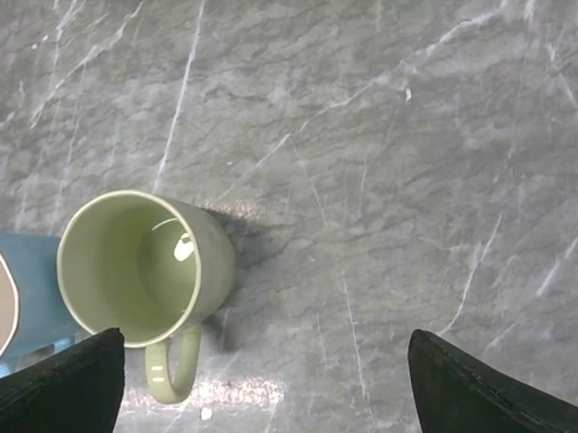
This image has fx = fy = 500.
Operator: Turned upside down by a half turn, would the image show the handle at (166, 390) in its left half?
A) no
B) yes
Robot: A
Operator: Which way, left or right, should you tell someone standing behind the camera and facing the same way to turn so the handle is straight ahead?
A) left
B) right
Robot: A
